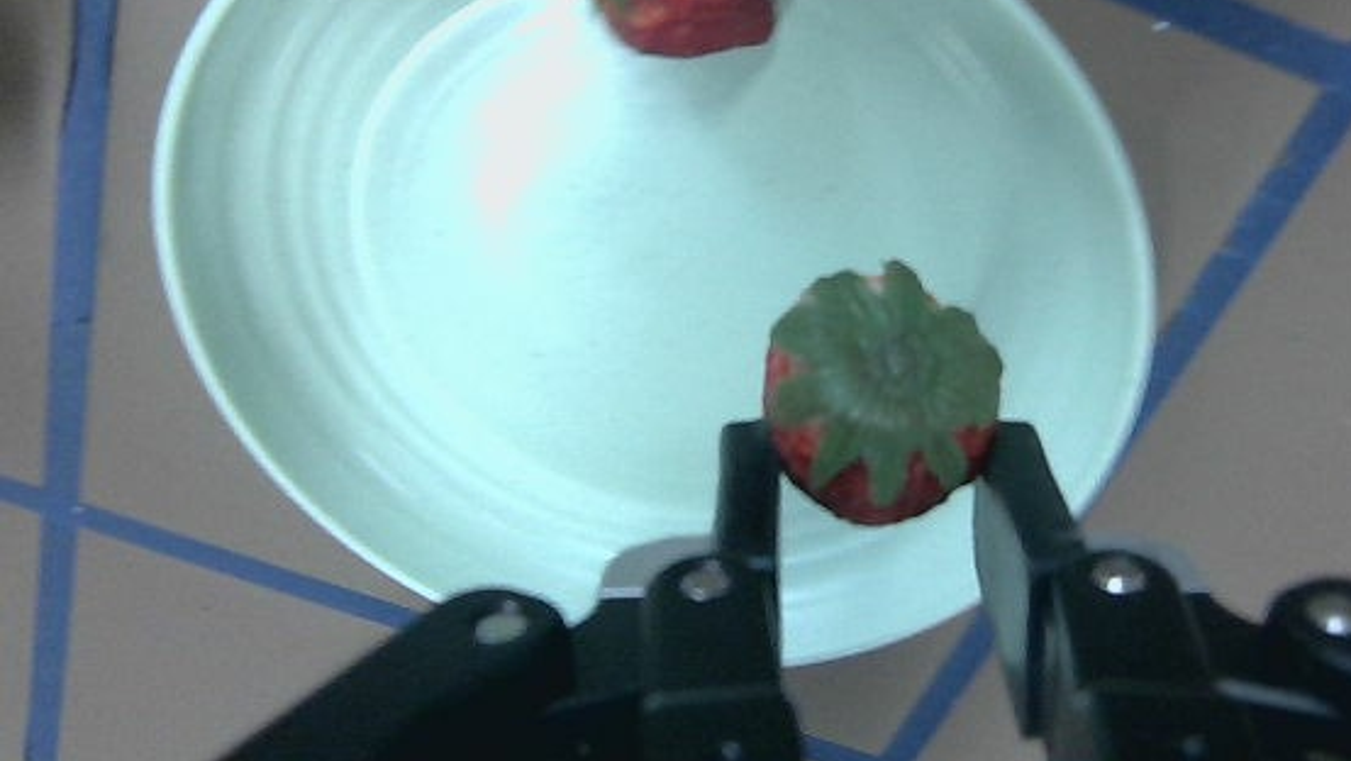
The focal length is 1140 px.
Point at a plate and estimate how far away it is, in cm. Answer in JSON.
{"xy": [369, 267], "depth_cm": 24.9}
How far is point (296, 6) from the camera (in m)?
0.21
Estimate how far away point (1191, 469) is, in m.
0.27
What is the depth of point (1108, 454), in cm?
23.8
